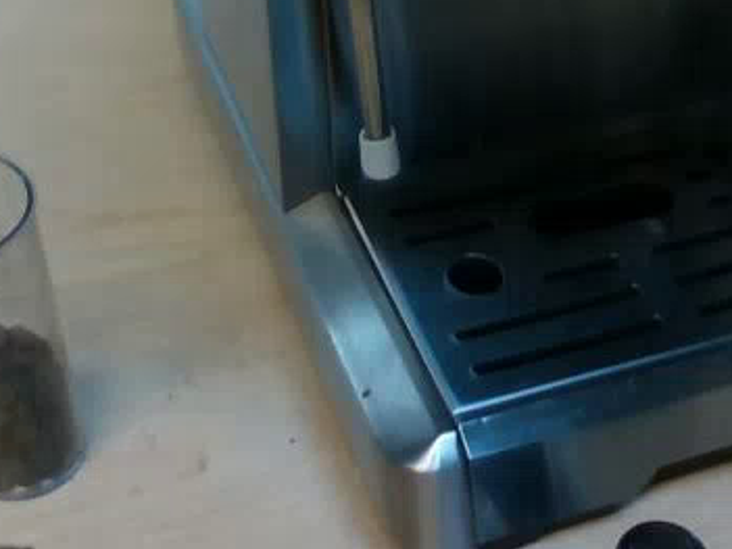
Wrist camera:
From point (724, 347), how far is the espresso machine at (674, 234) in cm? about 5.3 centimetres
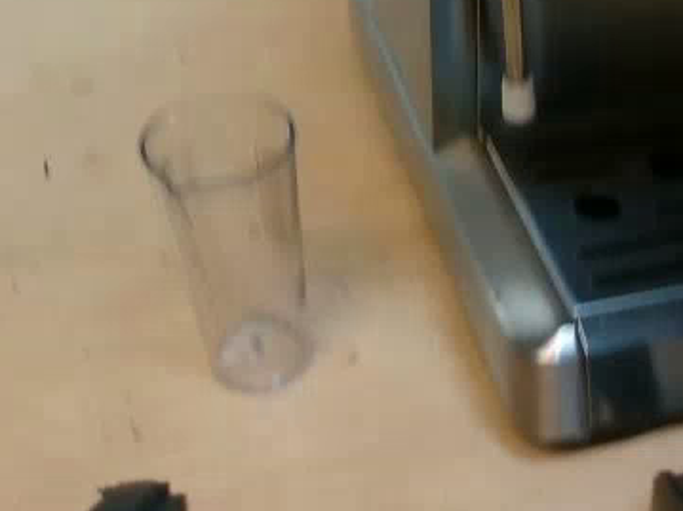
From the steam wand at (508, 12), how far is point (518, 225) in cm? about 7.8 centimetres
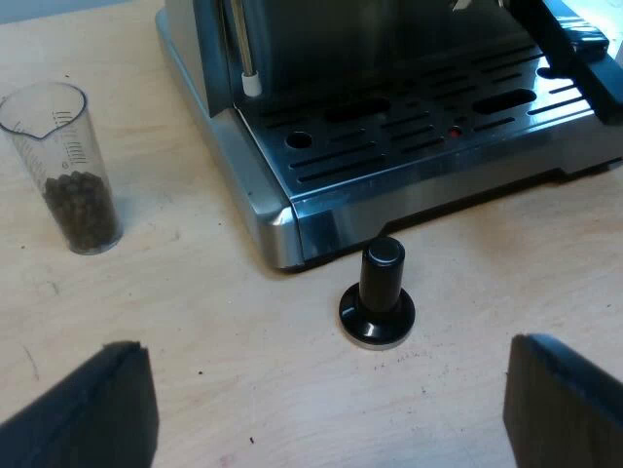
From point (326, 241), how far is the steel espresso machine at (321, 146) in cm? about 7.1 centimetres
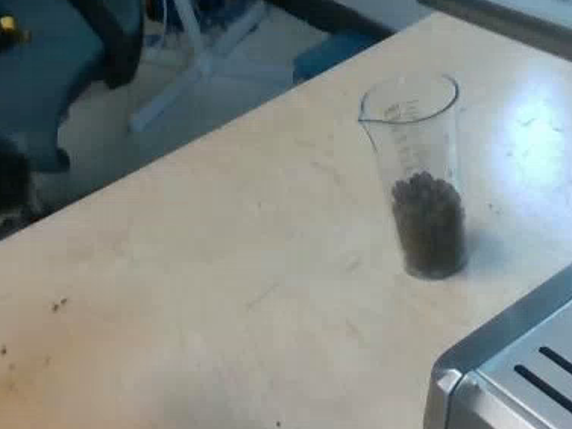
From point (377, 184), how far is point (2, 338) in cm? about 26.2 centimetres
